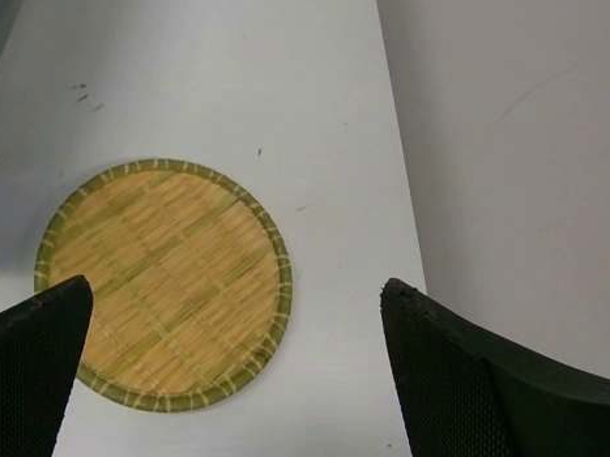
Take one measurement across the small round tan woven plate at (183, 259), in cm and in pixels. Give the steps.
True span ≈ 17.5 cm
Edges: (113, 168), (224, 397)
Span in the image = sqrt((224 - 113)^2 + (397 - 168)^2) = 254 px
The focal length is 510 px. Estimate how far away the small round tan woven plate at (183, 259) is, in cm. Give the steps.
Distance = focal length * true span / span in the image = 510 * 17.5 / 254 = 35.1 cm
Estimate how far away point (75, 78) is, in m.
0.40
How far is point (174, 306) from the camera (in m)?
0.36
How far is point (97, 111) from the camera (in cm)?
39.6
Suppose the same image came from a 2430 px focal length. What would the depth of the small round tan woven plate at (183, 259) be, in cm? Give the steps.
Distance = focal length * true span / span in the image = 2430 * 17.5 / 254 = 167.4 cm
